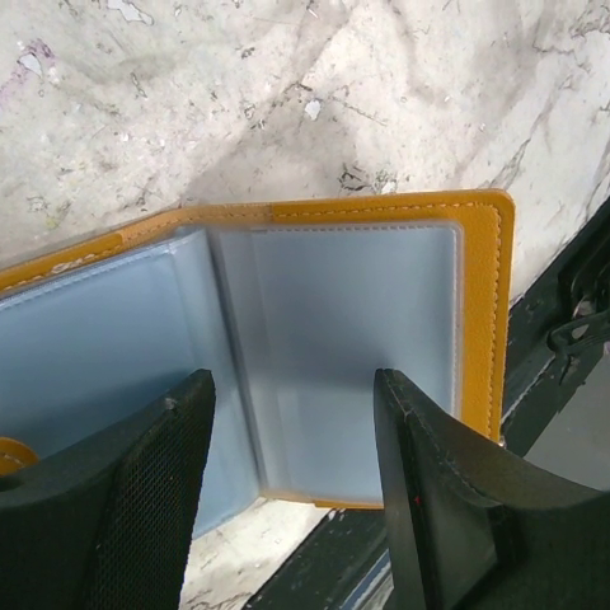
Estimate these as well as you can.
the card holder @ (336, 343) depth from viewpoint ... 14.8 cm
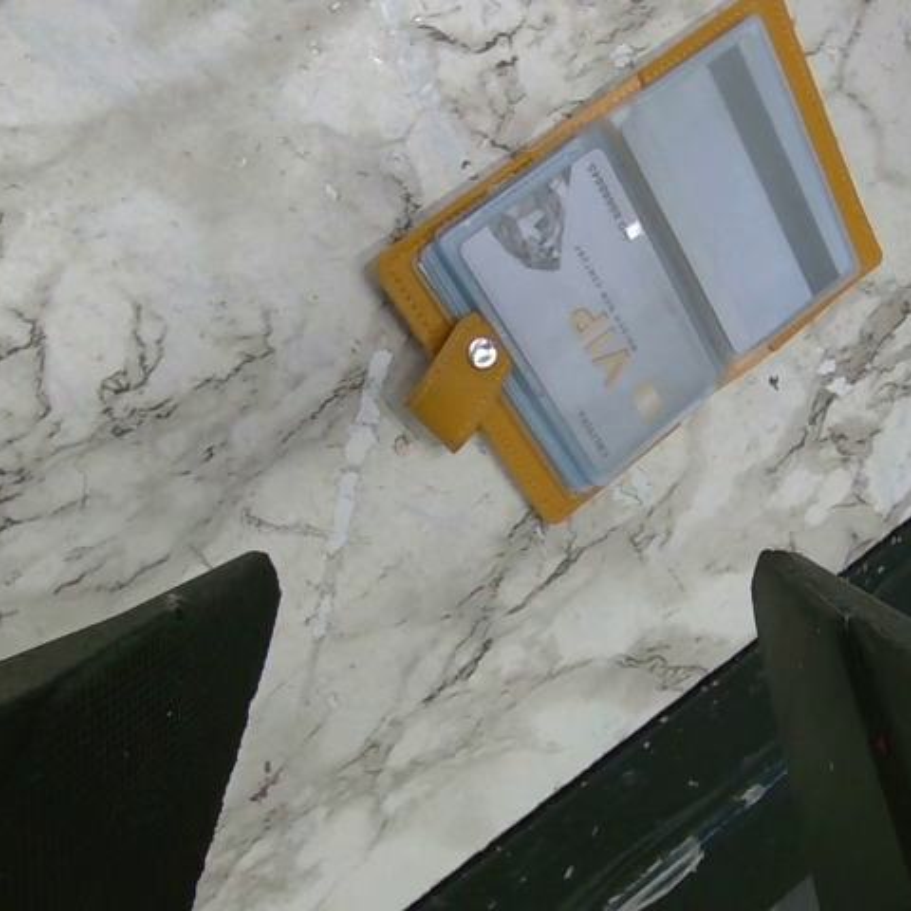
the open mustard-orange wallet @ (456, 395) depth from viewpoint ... 23.7 cm
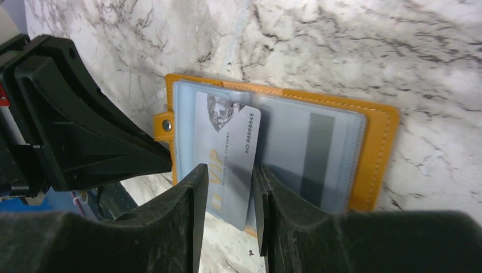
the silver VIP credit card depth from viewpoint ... 15.7 cm
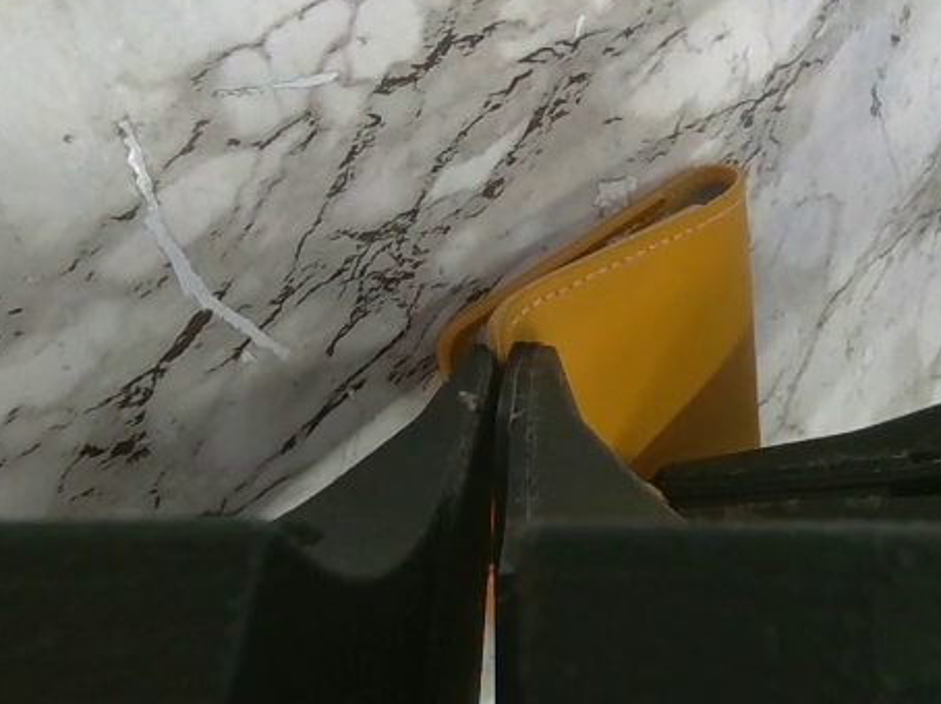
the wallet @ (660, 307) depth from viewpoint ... 17.0 cm
